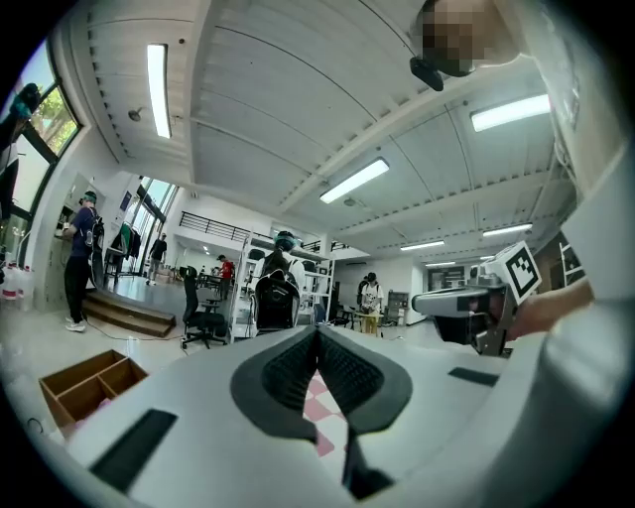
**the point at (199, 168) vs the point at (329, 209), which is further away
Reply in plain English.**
It's the point at (329, 209).

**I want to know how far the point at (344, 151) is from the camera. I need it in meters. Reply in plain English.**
It's roughly 1.67 m from the lens.

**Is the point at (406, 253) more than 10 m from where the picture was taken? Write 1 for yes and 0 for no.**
0

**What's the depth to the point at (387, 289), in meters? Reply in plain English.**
5.21 m from the camera.

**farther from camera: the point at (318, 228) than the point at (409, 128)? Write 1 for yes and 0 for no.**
1

